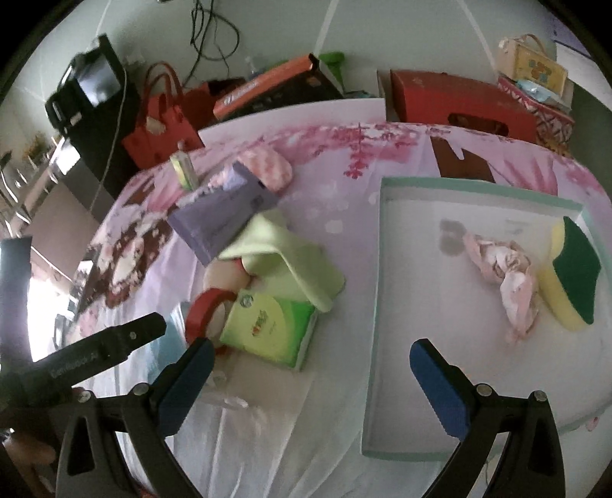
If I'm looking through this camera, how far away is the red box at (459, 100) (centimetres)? 30.0cm
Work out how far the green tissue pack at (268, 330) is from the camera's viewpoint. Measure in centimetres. 16.1cm
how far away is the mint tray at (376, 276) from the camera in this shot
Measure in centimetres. 19.1cm
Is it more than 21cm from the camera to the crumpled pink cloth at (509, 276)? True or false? false
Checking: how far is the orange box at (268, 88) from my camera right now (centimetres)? 33.8cm
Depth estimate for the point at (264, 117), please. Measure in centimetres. 39.0cm
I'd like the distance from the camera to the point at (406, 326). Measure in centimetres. 16.2cm
